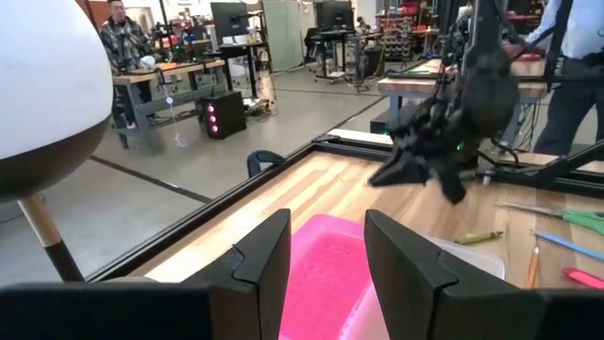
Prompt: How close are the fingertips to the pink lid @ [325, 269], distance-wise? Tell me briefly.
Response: The Euclidean distance from the gripper fingertips to the pink lid @ [325, 269] is 348 mm.

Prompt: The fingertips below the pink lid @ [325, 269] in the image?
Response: No.

